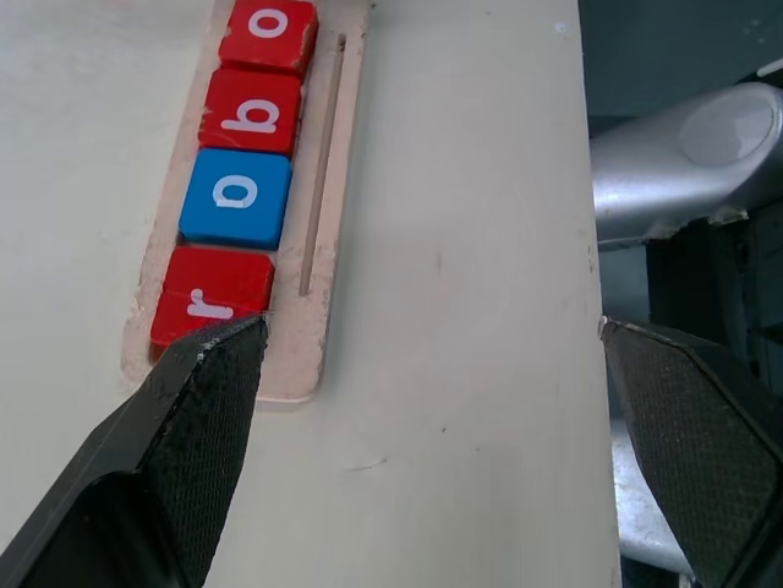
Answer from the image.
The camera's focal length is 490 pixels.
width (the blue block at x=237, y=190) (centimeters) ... 3.2
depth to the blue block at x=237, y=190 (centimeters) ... 15.4
